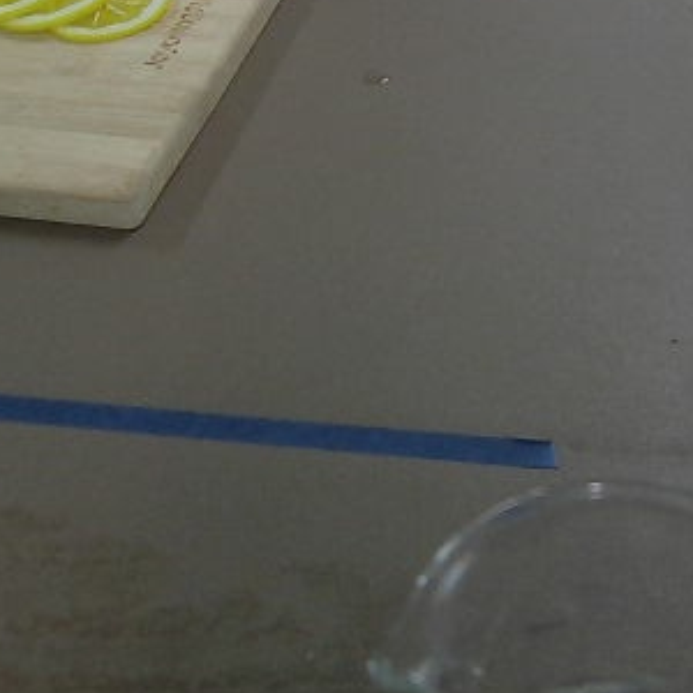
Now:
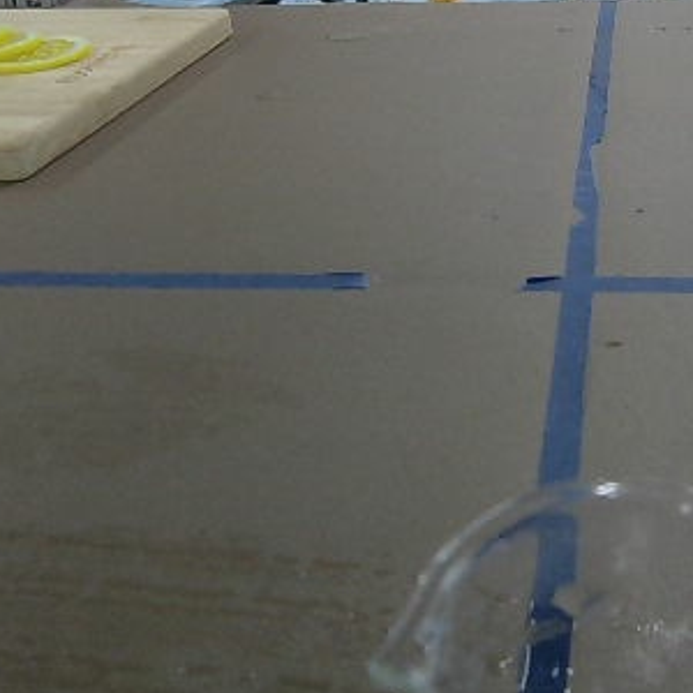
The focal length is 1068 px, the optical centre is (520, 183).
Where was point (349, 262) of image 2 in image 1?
[530, 419]
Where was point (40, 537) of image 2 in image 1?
out of view
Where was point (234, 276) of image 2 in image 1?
[408, 432]
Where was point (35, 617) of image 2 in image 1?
out of view
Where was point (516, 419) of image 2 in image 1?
out of view
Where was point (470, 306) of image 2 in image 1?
[675, 509]
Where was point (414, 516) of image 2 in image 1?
out of view
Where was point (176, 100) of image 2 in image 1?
[275, 77]
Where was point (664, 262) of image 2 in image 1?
out of view
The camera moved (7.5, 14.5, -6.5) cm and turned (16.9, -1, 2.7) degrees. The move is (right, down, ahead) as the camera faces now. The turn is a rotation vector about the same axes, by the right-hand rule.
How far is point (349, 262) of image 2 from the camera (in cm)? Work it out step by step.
In image 1: (530, 419)
Lens distortion: small
With the camera's turn undone = (530, 419) rotated by (-16.9, 1, -2.7) degrees = (572, 783)
Disparity in y = 783 - 262 = 521 px
Pixels from centre = 783 - 183 = 600 px
Depth = (focal length * move down - pixels from centre * move ahead) / disparity = (1068 * 14.5 - 600 * (-6.5)) / 521 = (15486 - (-3900)) / 521 = 19386 / 521 = 37.2 cm
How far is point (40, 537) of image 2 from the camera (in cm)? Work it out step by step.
In image 1: out of view, so can't triangulate
Depth by eye ~ 24.8 cm
